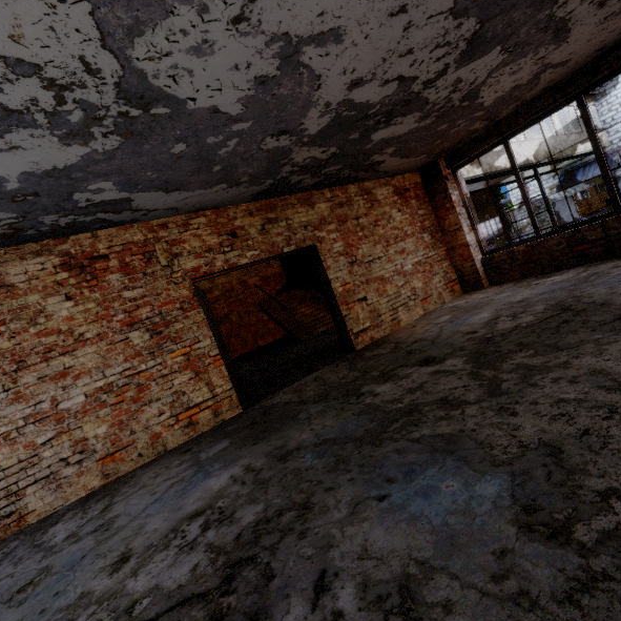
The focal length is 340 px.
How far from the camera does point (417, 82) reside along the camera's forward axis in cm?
390

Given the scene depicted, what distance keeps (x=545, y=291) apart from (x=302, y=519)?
528cm

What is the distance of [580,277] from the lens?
534 centimetres

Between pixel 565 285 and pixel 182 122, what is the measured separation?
583cm

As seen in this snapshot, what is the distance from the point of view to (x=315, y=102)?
11.6ft

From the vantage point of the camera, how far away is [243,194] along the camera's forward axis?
5.41 metres

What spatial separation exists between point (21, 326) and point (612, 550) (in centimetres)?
557

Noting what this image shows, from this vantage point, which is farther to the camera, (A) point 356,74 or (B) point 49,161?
(A) point 356,74

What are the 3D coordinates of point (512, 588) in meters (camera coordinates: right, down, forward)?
(0.76, 1.04, 1.26)

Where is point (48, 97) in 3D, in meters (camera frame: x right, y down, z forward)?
(-1.78, -1.46, 2.33)

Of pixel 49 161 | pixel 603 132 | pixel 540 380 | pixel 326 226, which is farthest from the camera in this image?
pixel 603 132

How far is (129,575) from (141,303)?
11.1ft

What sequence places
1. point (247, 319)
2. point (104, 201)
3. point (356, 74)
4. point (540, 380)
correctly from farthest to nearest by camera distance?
point (247, 319)
point (104, 201)
point (356, 74)
point (540, 380)

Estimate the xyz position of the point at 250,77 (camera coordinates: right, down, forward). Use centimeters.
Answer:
(-50, -198, 283)

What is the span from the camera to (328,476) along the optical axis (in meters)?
2.51

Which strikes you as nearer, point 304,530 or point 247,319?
point 304,530

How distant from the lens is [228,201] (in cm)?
545

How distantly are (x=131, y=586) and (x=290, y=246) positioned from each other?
4.98 meters

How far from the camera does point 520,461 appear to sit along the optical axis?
1875 millimetres

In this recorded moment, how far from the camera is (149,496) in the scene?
345 centimetres

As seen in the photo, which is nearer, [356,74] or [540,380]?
[540,380]

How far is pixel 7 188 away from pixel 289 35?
112 inches

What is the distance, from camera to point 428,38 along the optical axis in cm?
315
